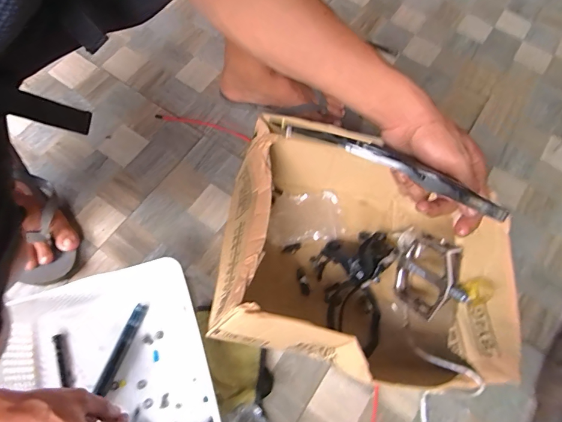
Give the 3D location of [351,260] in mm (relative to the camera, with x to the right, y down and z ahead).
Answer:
(105, 74, 559)

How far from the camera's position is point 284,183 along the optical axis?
635mm

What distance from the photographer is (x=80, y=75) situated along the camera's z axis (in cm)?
73.0

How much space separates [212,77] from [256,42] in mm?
396

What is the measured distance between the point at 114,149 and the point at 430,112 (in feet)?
1.766

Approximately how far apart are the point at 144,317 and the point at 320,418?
0.961ft

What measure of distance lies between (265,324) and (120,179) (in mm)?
385

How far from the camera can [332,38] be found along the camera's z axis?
0.357 metres

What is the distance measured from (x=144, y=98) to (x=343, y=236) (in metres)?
0.454

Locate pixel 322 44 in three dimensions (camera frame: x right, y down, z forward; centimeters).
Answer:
(4.0, -15.9, 35.8)

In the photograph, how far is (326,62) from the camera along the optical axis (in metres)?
0.368

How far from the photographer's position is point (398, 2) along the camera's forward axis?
84.9 centimetres

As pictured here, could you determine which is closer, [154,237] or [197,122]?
[154,237]

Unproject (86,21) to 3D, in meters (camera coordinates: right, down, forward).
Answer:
(-0.174, -0.169, 0.337)

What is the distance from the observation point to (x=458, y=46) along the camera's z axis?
80.8 centimetres

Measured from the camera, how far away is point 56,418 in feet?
1.279

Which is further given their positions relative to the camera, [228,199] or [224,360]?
[228,199]

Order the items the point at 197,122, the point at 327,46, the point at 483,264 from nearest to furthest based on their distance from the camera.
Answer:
1. the point at 327,46
2. the point at 483,264
3. the point at 197,122

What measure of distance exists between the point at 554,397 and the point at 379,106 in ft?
1.563

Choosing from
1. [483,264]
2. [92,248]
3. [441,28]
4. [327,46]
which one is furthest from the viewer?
[441,28]

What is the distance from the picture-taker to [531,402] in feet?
1.777

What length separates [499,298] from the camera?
499 millimetres

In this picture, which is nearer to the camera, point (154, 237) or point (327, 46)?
point (327, 46)
